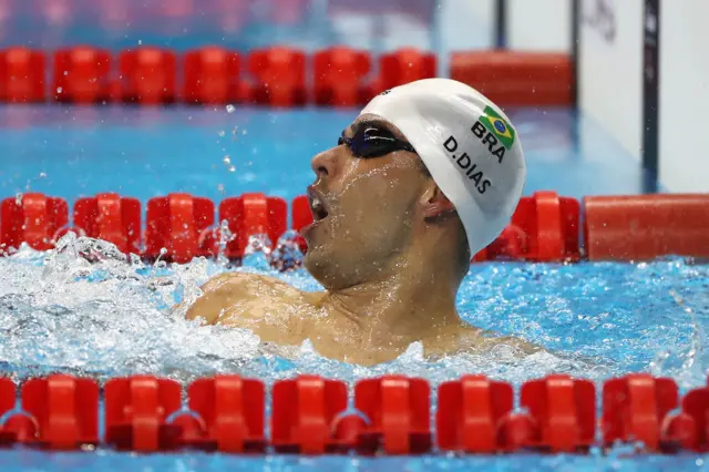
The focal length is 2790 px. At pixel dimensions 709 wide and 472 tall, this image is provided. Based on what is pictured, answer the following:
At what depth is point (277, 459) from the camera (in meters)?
5.51

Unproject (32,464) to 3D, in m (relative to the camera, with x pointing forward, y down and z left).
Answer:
(5.38, 0.44, 0.62)

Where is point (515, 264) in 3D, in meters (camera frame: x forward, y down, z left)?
(8.62, 0.09, -0.50)

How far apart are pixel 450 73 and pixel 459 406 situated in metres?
7.47

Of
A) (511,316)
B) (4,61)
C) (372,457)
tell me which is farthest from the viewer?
(4,61)

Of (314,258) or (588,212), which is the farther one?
(588,212)

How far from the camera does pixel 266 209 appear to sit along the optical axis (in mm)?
8773

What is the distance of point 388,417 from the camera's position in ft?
18.2

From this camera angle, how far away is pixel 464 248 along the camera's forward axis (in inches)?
235

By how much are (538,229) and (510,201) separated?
278cm

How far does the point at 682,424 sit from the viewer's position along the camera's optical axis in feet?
18.5

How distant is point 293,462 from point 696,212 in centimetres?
341

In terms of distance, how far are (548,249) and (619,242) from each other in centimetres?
23

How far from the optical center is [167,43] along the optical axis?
16.9m

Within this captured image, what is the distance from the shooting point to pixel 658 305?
25.7 ft

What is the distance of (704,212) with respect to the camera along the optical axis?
862 centimetres

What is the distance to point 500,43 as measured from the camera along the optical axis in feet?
55.2

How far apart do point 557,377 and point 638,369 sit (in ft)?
2.69

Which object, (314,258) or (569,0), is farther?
(569,0)

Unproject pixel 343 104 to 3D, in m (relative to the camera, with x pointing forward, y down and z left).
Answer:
(13.11, -0.62, 0.05)

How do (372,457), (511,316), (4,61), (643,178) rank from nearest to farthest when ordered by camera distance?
(372,457), (511,316), (643,178), (4,61)

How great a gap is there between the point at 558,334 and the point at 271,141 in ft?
15.7

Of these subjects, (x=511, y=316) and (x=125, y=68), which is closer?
(x=511, y=316)
